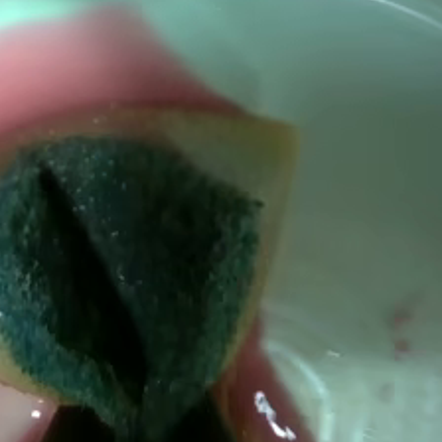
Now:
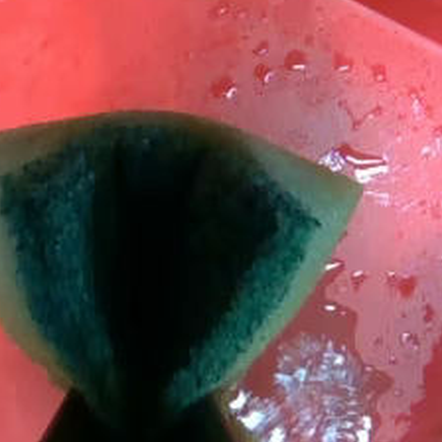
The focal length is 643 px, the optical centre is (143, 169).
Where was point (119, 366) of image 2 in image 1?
on the gripper
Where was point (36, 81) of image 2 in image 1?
out of view
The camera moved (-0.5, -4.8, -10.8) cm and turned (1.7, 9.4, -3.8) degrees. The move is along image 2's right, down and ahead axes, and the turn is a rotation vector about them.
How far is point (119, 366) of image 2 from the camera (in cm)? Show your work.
Same point in image 1: it moves with the camera, so can't triangulate
Depth ~ 7.3 cm
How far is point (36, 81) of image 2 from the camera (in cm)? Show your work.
Same point in image 1: out of view, so can't triangulate
Depth ~ 16.9 cm
